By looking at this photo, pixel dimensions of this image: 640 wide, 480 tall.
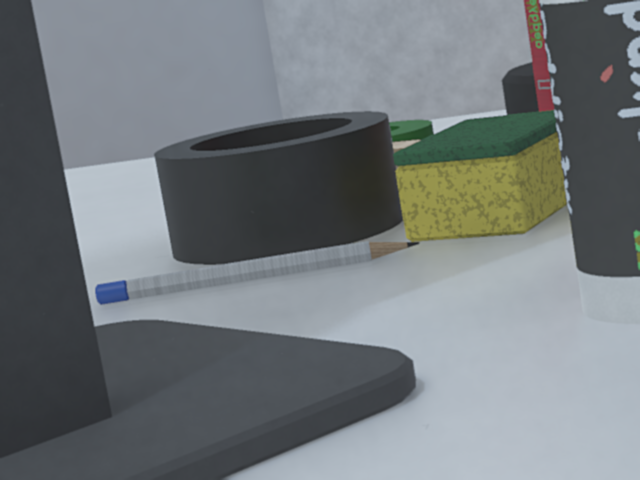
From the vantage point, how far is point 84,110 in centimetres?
413.5

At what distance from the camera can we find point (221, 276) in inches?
27.06

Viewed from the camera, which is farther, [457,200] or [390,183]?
[390,183]

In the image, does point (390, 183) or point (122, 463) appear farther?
point (390, 183)

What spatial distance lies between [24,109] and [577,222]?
0.182 metres

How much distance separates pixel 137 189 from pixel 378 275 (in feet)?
1.291

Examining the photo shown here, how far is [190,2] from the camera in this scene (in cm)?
456.2

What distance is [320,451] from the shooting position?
44.9 cm

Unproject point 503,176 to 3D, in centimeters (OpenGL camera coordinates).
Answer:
(7.5, 2.6, -68.9)

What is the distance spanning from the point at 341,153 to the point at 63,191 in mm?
276

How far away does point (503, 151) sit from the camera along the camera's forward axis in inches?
27.02

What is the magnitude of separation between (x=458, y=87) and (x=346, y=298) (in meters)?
4.066

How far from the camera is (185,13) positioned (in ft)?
14.888

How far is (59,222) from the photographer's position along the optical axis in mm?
467

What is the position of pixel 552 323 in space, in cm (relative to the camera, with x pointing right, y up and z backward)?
(7.5, -2.7, -54.2)

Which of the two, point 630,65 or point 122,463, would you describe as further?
point 630,65

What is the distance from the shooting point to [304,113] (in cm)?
490.9
